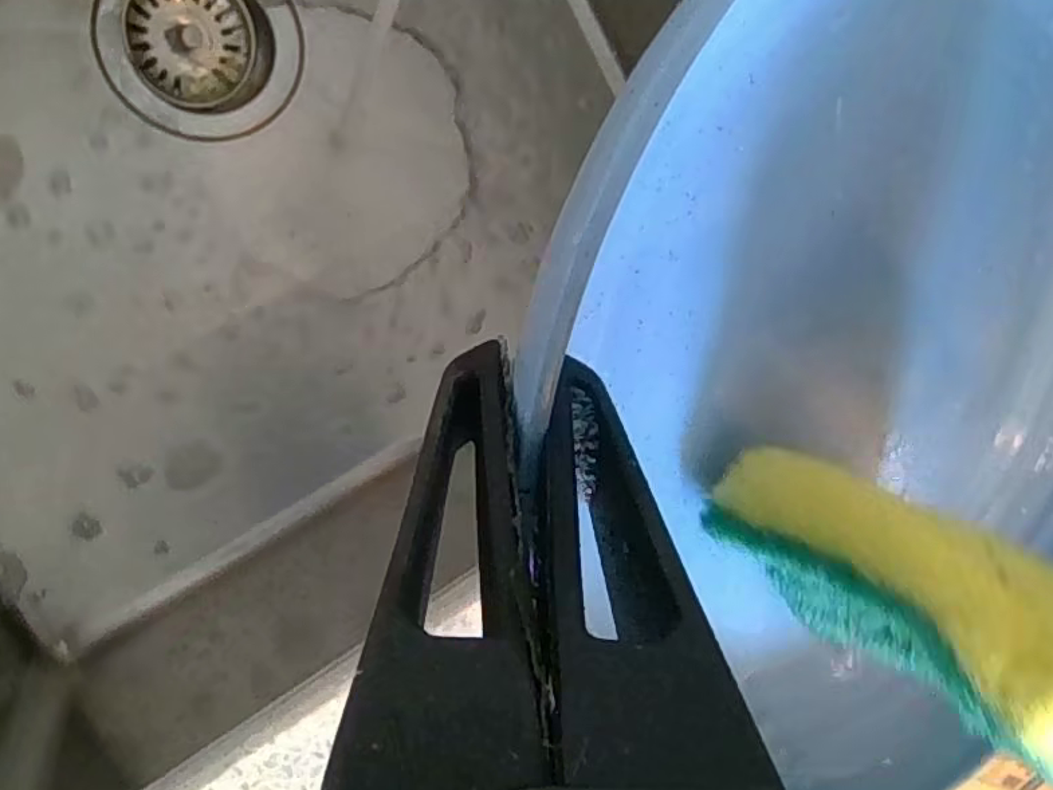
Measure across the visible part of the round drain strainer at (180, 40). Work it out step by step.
Physical size ≈ 8.1 cm
Endpoints: (129, 40), (271, 40)
Apparent size = 271 - 129 = 142 px
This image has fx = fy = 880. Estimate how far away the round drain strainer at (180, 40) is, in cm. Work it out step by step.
Distance from the camera = focal length × physical size / apparent size = 880 × 8.1 / 142 = 50.2 cm
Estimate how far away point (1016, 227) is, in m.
0.195
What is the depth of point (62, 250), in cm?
47.3
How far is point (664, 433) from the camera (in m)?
0.171
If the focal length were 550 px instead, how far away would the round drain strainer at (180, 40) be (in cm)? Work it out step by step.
Distance from the camera = focal length × physical size / apparent size = 550 × 8.1 / 142 = 31.4 cm
